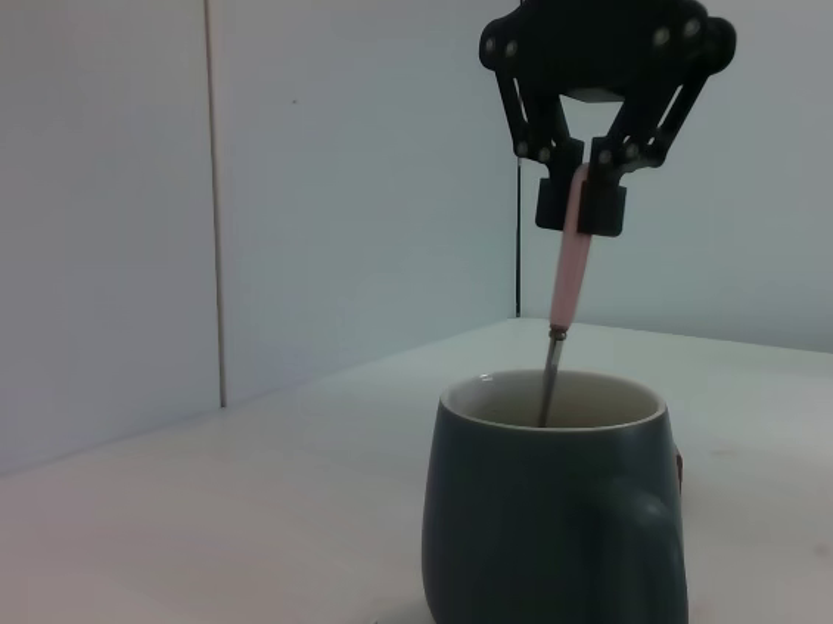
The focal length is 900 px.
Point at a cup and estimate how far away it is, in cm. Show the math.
Location: (552, 524)
Edges: (426, 497), (678, 497)
Size in pixels = 678 - 426 = 252 px
Actual size ≈ 8.2 cm
Distance = focal length × actual size / size in pixels = 900 × 8.2 / 252 = 29.3 cm
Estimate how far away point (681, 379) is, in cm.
70.3
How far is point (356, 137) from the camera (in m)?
0.717
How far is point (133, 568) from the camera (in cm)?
38.8
